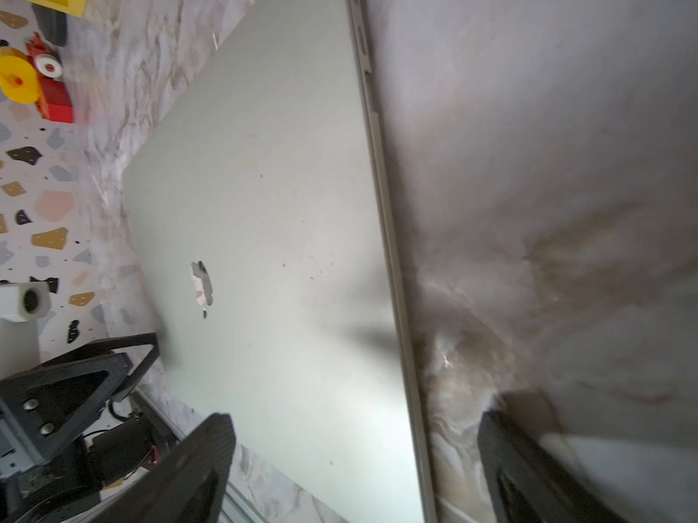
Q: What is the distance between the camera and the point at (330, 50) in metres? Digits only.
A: 0.102
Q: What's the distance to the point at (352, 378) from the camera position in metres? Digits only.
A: 0.120
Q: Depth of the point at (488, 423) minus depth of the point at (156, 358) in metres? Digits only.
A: -0.245
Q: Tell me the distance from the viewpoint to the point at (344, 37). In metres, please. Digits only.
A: 0.098
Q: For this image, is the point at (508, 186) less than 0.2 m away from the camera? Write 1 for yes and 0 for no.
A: 1
